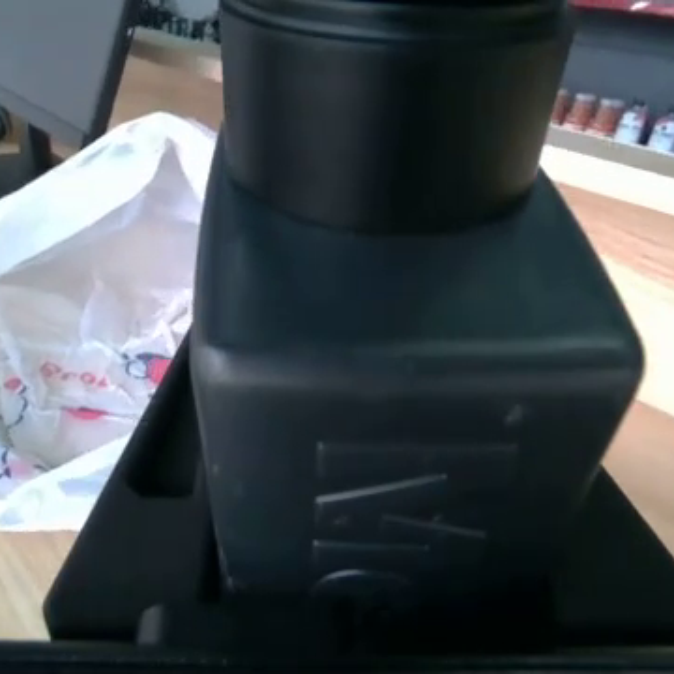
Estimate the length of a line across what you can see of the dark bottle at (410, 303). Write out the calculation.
Actual size ~ 3.8 cm
Opposite edges: (195, 301), (620, 305)
Size in the image = sqrt((620 - 195)**2 + (305 - 301)**2) = 425 px
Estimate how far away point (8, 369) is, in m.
0.365
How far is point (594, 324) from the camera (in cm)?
5.2
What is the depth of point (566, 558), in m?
0.072
